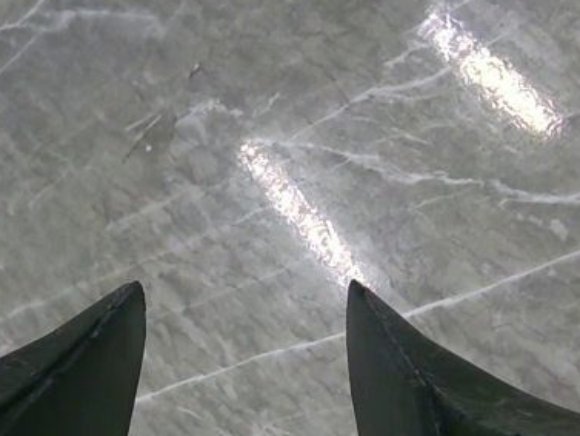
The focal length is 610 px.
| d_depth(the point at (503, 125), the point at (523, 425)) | 20 cm |
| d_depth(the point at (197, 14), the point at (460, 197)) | 7 cm |
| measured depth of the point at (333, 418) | 30 cm |
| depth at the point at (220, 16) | 34 cm |
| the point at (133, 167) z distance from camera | 37 cm |
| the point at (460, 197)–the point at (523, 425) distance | 22 cm |
